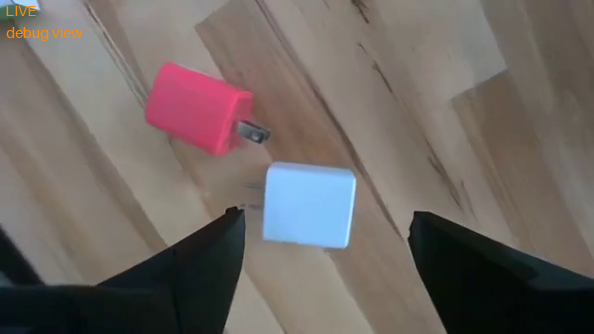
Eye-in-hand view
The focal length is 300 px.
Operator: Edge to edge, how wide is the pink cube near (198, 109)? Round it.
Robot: 4cm
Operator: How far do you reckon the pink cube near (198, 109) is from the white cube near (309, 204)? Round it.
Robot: 7cm
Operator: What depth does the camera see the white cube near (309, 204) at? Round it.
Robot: 15cm
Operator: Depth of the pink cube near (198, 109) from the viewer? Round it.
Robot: 14cm
